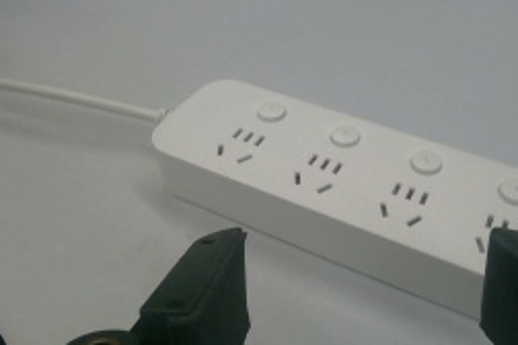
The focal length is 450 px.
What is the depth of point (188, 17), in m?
0.353
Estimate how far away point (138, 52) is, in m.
0.321
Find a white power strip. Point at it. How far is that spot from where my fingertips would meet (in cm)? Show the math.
Where the fingertips would meet: at (350, 266), depth ≈ 11.2 cm
White power strip: at (368, 196), depth ≈ 19.5 cm
Ahead = object depth - fingertip depth = 19.5 - 11.2 = 8.3 cm
Right of the fingertips ≈ 1.5 cm
Down from the fingertips ≈ -2.4 cm
Distance = sqrt(ahead^2 + right^2 + down^2) = sqrt(8.3^2 + 1.5^2 + (-2.4)^2) = 8.8 cm
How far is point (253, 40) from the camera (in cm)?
33.3
